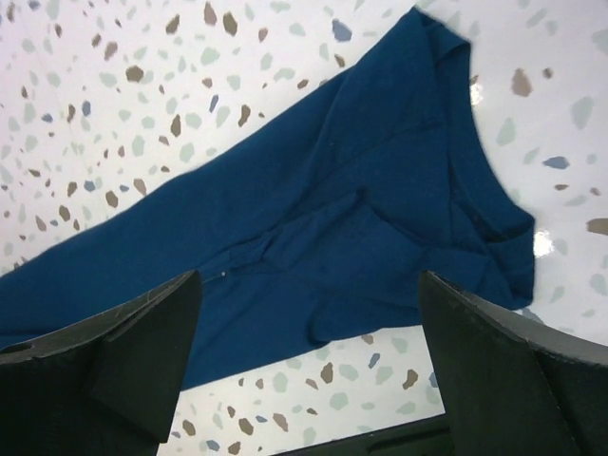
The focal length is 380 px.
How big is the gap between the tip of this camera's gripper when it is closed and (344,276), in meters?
0.169

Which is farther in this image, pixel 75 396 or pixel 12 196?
pixel 12 196

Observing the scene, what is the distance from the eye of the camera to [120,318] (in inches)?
3.67

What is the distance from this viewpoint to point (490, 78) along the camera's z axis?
0.898ft

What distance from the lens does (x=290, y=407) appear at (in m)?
0.359

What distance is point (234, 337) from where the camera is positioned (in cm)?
35.9

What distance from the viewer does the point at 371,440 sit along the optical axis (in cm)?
33.6

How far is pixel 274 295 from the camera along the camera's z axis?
1.114 ft

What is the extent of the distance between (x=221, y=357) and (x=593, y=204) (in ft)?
1.113

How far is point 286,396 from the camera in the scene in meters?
0.358

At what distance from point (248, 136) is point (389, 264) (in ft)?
0.553

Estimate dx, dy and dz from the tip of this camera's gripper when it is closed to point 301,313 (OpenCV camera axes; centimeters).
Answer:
(-0.8, 5.2, 18.4)

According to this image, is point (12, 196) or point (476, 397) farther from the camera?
point (12, 196)

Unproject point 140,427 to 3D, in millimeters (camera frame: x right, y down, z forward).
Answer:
(-44, 50, 96)

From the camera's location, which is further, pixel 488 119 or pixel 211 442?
pixel 211 442

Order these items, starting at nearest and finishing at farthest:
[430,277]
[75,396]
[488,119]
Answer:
[75,396] → [430,277] → [488,119]

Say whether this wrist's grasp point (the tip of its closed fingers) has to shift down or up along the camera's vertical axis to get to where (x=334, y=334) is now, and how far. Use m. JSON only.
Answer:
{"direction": "down", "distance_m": 0.070}

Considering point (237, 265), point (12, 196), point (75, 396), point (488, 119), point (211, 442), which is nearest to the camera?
point (75, 396)

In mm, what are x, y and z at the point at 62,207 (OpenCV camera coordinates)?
(-280, -30, 416)

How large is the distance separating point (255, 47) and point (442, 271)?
0.811ft

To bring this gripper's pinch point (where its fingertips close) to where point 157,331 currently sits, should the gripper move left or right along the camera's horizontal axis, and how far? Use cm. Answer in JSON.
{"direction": "left", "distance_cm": 4.3}

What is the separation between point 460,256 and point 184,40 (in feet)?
1.019

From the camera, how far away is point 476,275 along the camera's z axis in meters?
0.280

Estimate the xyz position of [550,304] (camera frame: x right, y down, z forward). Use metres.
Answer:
(0.180, 0.053, 0.279)

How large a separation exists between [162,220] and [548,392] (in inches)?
13.91

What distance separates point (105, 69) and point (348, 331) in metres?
0.351

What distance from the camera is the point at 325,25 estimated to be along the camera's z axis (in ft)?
1.002
